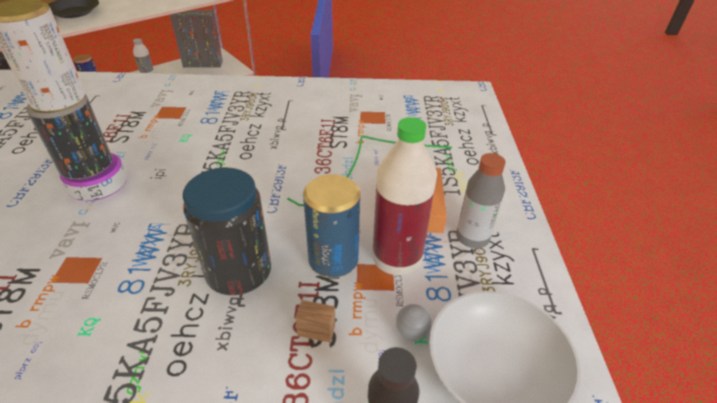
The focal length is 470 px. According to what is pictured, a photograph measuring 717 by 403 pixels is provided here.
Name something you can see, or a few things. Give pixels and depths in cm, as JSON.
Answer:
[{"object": "block", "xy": [315, 321], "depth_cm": 50.0}, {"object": "jar", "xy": [228, 229], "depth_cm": 48.9}, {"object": "can", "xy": [73, 140], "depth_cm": 62.8}]

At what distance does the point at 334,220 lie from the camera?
51.8 centimetres

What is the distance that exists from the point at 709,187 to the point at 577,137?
55.0cm

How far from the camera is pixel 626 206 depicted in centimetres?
182.1

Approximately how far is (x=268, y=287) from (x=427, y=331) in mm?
203

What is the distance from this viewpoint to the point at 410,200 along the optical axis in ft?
1.674

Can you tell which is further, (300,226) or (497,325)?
(300,226)

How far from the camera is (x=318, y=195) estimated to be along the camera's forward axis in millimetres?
524

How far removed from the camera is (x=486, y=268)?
1.995 ft

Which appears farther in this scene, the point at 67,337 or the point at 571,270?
the point at 571,270

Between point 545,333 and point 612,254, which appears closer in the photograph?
point 545,333

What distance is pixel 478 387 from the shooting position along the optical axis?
48.3 centimetres

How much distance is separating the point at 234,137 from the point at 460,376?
0.548 m

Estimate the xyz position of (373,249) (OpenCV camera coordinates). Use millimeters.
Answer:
(19, 63, 605)

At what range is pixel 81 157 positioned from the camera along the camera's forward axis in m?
0.647

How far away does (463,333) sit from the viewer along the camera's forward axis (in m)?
0.527

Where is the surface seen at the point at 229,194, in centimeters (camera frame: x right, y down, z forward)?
(-13.7, -0.7, 49.4)

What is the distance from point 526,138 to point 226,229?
76.20 inches
